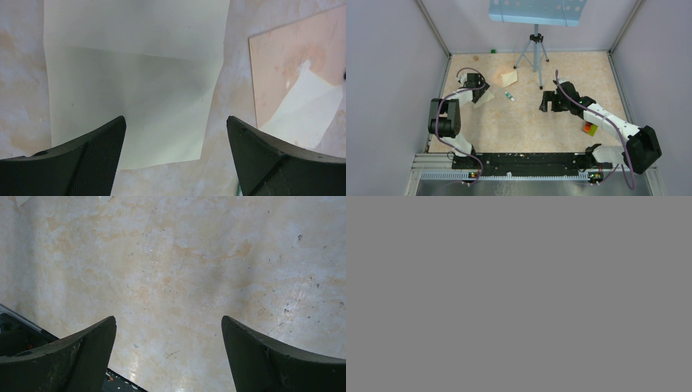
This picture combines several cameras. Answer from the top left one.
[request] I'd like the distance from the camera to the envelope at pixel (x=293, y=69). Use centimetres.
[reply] 21.3 centimetres
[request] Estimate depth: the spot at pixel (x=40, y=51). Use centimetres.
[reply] 11.9 centimetres
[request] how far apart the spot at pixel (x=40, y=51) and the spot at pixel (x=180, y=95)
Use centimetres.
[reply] 11.2 centimetres
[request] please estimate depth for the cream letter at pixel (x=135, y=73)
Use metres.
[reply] 0.146 metres
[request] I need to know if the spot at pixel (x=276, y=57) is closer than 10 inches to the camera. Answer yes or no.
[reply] yes
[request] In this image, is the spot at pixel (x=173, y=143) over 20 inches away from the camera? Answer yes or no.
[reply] no
